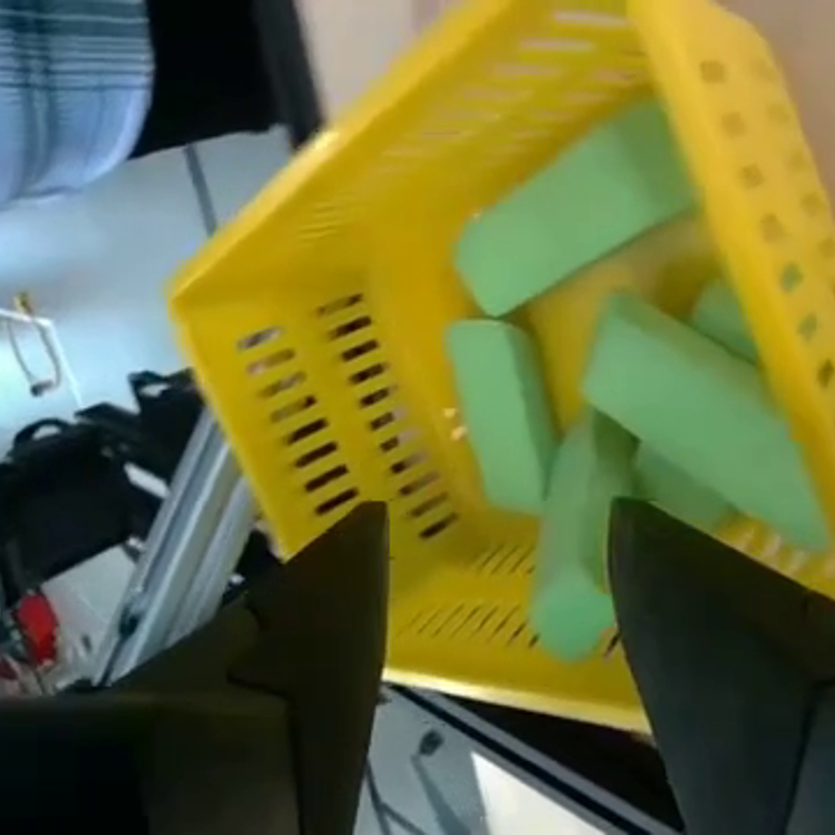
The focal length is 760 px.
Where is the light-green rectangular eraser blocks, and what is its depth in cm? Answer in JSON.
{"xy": [502, 407], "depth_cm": 18.6}
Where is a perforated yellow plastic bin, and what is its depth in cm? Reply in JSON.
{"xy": [323, 369], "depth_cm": 21.1}
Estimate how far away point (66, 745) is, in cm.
3.3
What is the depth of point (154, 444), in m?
0.39
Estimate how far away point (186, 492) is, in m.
0.21
